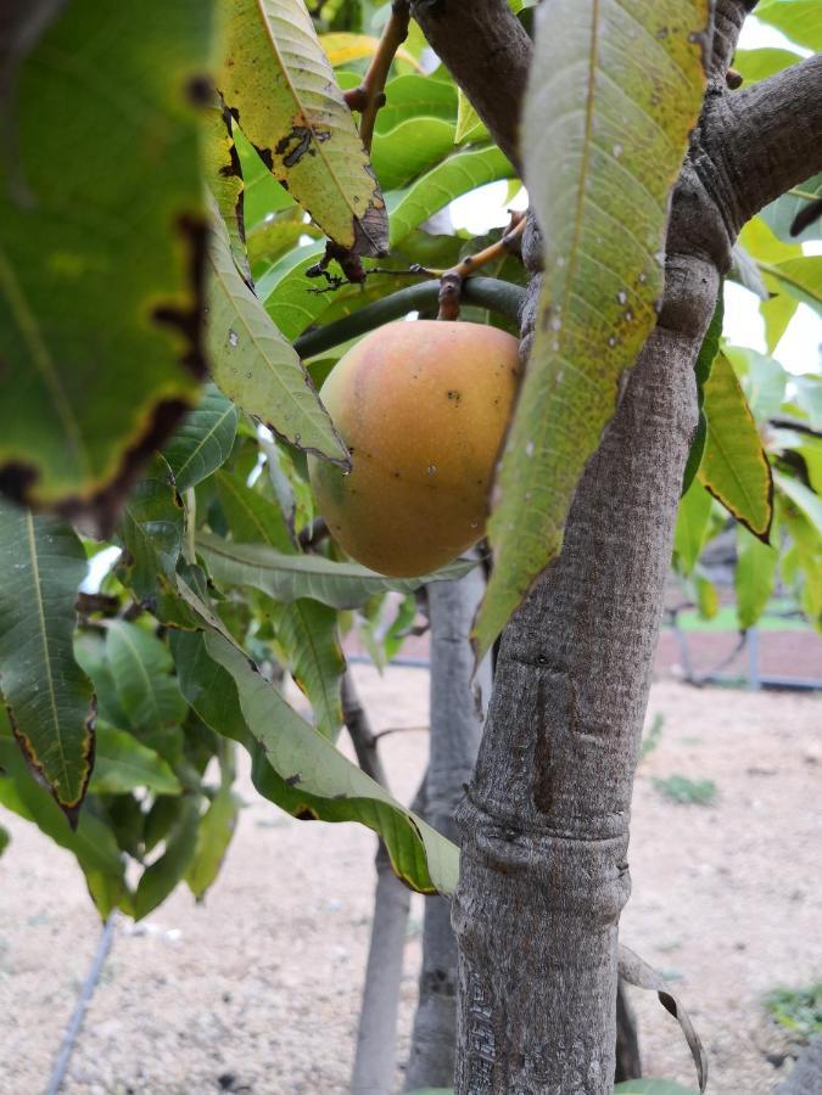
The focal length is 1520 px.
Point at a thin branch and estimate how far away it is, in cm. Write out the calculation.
Position in the image: (406, 304)
Edge pixels: (296, 341), (518, 285)
Apparent size = sqrt((518 - 296)^2 + (341 - 285)^2) = 229 px
Physical size ≈ 9.9 cm
Depth = focal length * physical size / apparent size = 1520 * 9.9 / 229 = 65.7 cm
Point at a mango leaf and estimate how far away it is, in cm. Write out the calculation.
Position in the image: (303, 761)
Edge pixels: (172, 644), (452, 889)
Apparent size = sqrt((452 - 172)^2 + (889 - 644)^2) = 372 px
Physical size ≈ 15.5 cm
Depth = focal length * physical size / apparent size = 1520 * 15.5 / 372 = 63.3 cm
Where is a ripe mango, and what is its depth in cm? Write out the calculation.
Position in the image: (417, 442)
Edge pixels: (378, 568), (453, 323)
Apparent size = sqrt((453 - 378)^2 + (568 - 323)^2) = 256 px
Physical size ≈ 9.9 cm
Depth = focal length * physical size / apparent size = 1520 * 9.9 / 256 = 58.8 cm
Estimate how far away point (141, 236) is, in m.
0.337
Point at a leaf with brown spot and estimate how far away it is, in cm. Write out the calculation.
Position in the image: (736, 454)
Edge pixels: (716, 357), (760, 539)
Apparent size = sqrt((760 - 716)^2 + (539 - 357)^2) = 187 px
Physical size ≈ 8.8 cm
Depth = focal length * physical size / apparent size = 1520 * 8.8 / 187 = 71.5 cm
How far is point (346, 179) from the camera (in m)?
0.551
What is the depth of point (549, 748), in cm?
54.3
